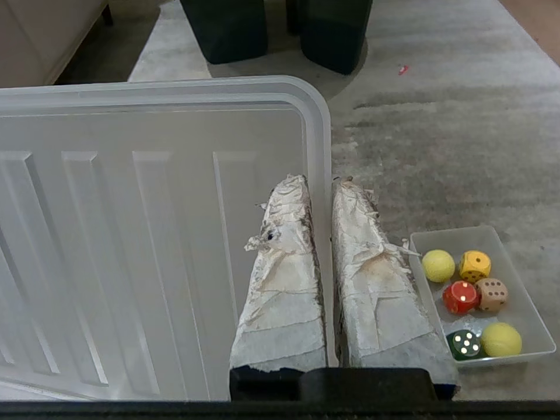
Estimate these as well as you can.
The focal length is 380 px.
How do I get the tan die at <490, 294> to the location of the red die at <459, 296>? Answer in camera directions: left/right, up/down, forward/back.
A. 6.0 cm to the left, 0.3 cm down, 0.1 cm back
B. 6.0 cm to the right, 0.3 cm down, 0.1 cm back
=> A
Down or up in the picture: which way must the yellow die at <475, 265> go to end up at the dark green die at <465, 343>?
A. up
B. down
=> B
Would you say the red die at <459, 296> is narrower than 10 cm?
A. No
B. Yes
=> B
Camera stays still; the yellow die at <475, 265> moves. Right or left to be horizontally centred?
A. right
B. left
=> B
